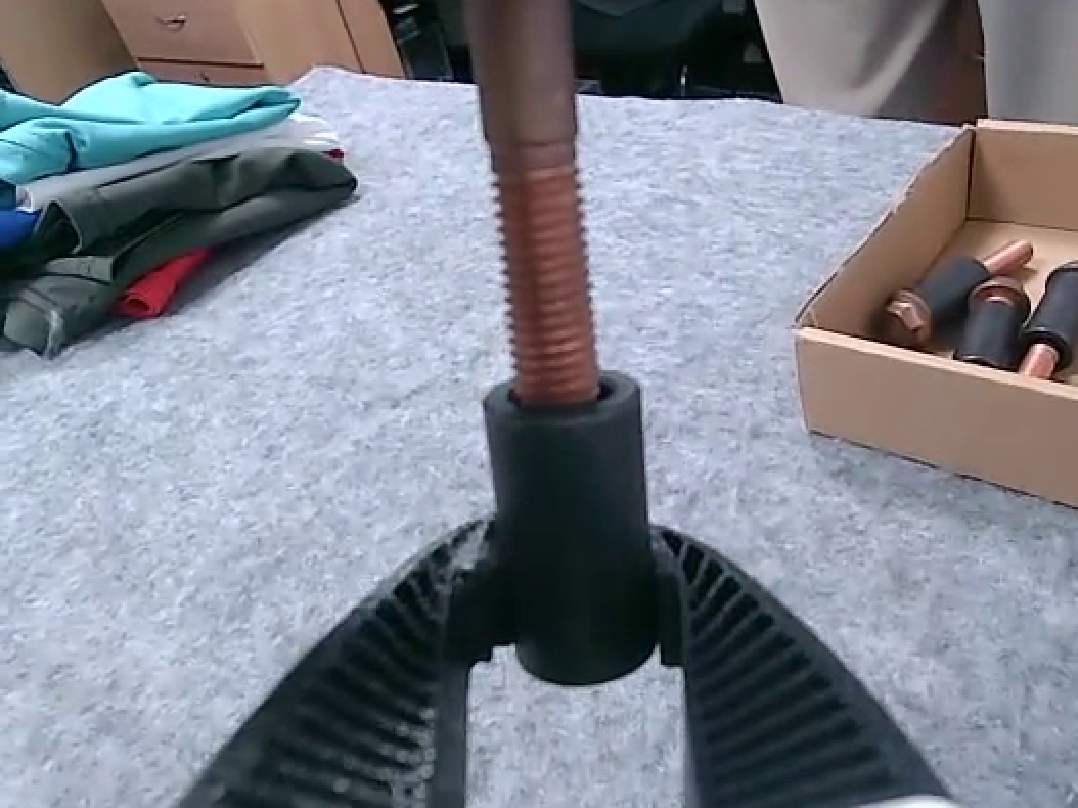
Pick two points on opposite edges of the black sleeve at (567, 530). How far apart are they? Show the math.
Real size ~ 2.0 cm
Edge pixels: (496, 536), (649, 525)
Size in the image = sqrt((649 - 496)**2 + (536 - 525)**2) = 153 px
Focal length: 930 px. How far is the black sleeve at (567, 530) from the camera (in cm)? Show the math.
Depth = focal length * real size / size in the image = 930 * 2.0 / 153 = 12.2 cm
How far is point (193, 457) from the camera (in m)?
0.349
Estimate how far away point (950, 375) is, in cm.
25.1
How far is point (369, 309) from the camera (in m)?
0.406
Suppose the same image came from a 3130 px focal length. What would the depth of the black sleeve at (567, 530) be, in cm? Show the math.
Depth = focal length * real size / size in the image = 3130 * 2.0 / 153 = 40.9 cm
